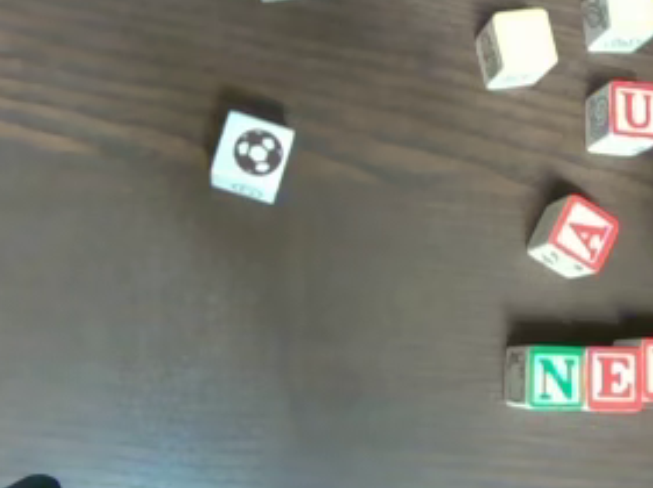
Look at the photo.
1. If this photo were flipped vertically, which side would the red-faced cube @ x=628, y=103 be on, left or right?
Right
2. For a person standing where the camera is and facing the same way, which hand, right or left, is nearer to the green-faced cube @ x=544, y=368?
Right
